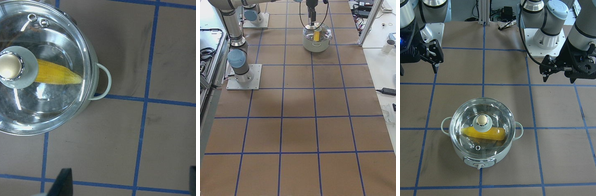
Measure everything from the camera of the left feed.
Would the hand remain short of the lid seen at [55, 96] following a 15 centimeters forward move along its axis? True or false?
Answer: True.
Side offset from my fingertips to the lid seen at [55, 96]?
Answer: Left 0.15 meters.
